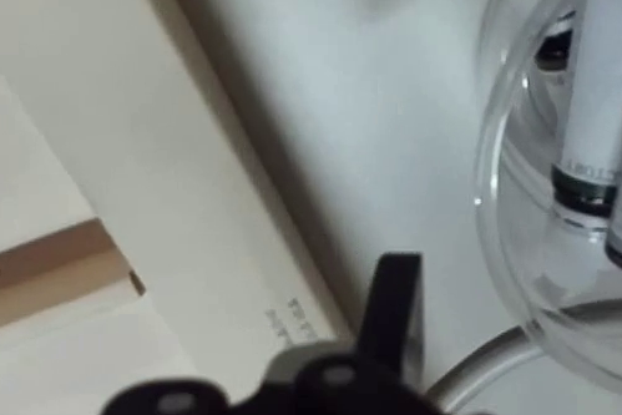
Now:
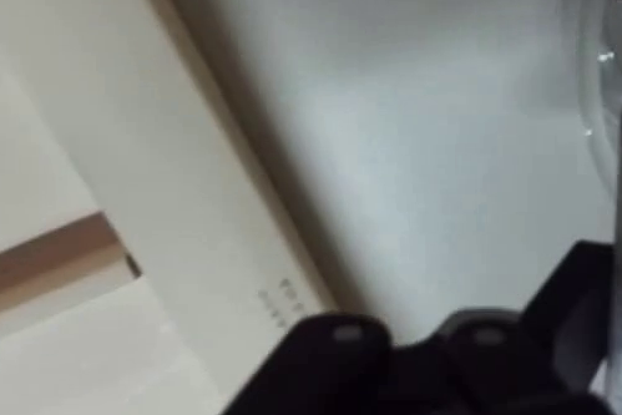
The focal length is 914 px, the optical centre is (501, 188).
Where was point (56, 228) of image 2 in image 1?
[51, 233]
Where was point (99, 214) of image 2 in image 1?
[95, 221]
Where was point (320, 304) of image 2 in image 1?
[330, 326]
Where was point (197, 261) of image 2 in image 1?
[203, 280]
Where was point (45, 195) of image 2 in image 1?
[41, 199]
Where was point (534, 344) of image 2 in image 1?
on the gripper
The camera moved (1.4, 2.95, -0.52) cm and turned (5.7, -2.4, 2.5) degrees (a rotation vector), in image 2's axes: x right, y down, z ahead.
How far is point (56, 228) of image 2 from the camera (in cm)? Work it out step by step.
Match in image 1: (51, 233)
Lens distortion: small
Corrected for the turn = (51, 233) rotated by (-5.7, 2.4, -2.5) degrees = (97, 342)
Shift in y = 342 - 228 = 114 px
Pixels from centre = 342 - 188 = 154 px
Depth = (focal length * move down - pixels from centre * move ahead) / shift = (914 * 2.95 - 154 * (-0.52)) / 114 = (2696.3 - (-80.08)) / 114 = 2776.38 / 114 = 24.4 cm
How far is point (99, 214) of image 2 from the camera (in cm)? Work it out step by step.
Match in image 1: (95, 221)
Lens distortion: small
Corrected for the turn = (95, 221) rotated by (-5.7, 2.4, -2.5) degrees = (140, 328)
Shift in y = 328 - 214 = 114 px
Pixels from centre = 328 - 188 = 140 px
Depth = (focal length * move down - pixels from centre * move ahead) / shift = (914 * 2.95 - 140 * (-0.52)) / 114 = (2696.3 - (-72.8)) / 114 = 2769.1 / 114 = 24.3 cm
